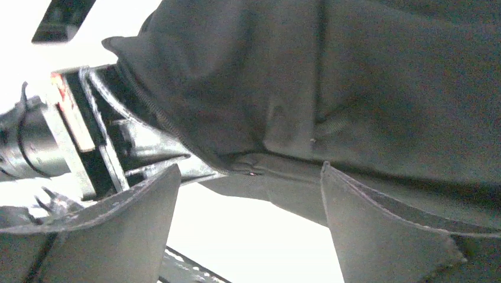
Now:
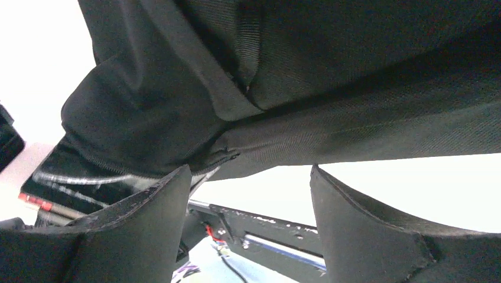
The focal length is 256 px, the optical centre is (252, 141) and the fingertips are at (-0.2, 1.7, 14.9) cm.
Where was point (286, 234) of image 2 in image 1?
[185, 276]
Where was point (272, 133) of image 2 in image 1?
[306, 173]
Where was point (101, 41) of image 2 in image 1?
[164, 17]
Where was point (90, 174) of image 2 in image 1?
[127, 106]
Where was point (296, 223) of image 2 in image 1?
[206, 268]
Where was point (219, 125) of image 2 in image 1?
[252, 146]
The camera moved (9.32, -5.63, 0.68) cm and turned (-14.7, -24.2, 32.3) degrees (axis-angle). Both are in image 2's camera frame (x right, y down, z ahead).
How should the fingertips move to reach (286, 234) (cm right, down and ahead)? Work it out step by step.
In image 1: (185, 276)
Lens distortion: small
Without the rotation = (185, 276) rotated by (14.7, 24.2, -32.3) degrees = (351, 190)
Parallax in x = 351 - 286 = 65 px
Pixels from centre = 351 - 252 = 99 px
Depth = (focal length · move right - pixels from centre · move ahead) / parallax = (256 · 9.32 - 99 · 0.68) / 65 = (2385.92 - 67.32) / 65 = 2318.6 / 65 = 35.7 cm
Right of the camera = (x - centre x) · depth / focal length = (286 - 252) · 35.7 / 256 = 4.7 cm
Down from the camera = (y - centre y) · depth / focal length = (234 - 141) · 35.7 / 256 = 13.0 cm
From the fingertips = (right, down, depth) - fingertips = (4.7, 13.0, 35.7) - (-0.2, 1.7, 14.9) = (4.9, 11.3, 20.8) cm
Would the fingertips close on that exact spot? no
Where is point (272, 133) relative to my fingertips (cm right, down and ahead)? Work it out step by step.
In image 1: (306, 173)
Lens distortion: small
Without the rotation = (306, 173) rotated by (14.7, 24.2, -32.3) degrees = (426, 32)
Parallax in x = 426 - 272 = 154 px
Pixels from centre = 426 - 252 = 174 px
Depth = (focal length · move right - pixels from centre · move ahead) / parallax = (256 · 9.32 - 174 · 0.68) / 154 = (2385.92 - 118.32) / 154 = 2267.6 / 154 = 14.7 cm
Right of the camera = (x - centre x) · depth / focal length = (272 - 252) · 14.7 / 256 = 1.1 cm
Down from the camera = (y - centre y) · depth / focal length = (133 - 141) · 14.7 / 256 = -0.5 cm
From the fingertips = (right, down, depth) - fingertips = (1.1, -0.5, 14.7) - (-0.2, 1.7, 14.9) = (1.3, -2.2, -0.2) cm
Would the fingertips close on that exact spot? no
